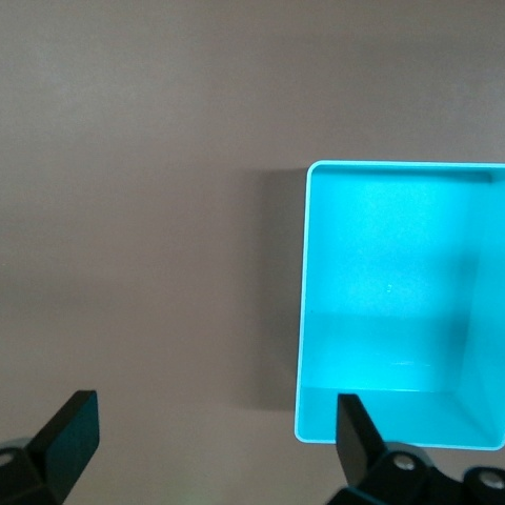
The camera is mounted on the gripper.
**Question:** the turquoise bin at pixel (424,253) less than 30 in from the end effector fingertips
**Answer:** Yes.

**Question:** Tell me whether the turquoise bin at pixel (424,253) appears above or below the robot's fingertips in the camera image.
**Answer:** Above.

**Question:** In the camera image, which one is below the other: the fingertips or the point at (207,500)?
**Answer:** The point at (207,500).

